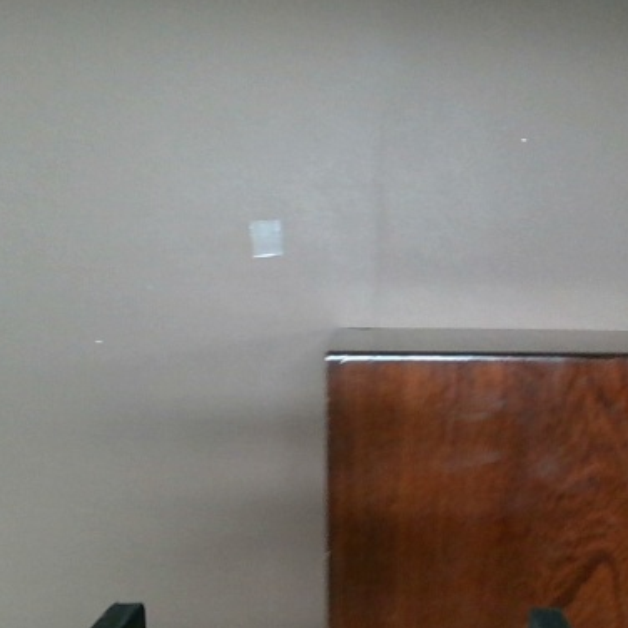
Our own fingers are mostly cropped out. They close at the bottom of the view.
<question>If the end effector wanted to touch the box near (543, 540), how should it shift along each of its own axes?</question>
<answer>Right by 10.2 centimeters, down by 4.5 centimeters, forward by 19.3 centimeters.</answer>
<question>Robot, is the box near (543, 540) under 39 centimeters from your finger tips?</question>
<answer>Yes.</answer>
